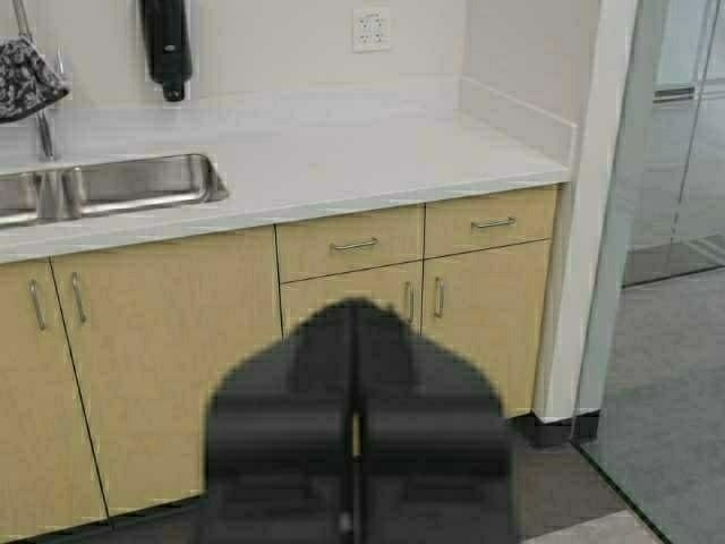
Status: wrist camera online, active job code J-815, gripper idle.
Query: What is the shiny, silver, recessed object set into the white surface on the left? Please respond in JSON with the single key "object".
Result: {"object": "sink"}
Query: Calculate the distance from the cloth at (25,77) to point (114,156). Answer in a sentence.
Result: The distance separating the cloth at (25,77) and point (114,156) is roughly 0.8 feet.
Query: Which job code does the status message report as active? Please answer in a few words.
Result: J-815
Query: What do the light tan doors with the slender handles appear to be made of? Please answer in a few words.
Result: Wood or wood laminate
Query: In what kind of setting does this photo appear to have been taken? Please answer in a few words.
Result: A kitchenette area
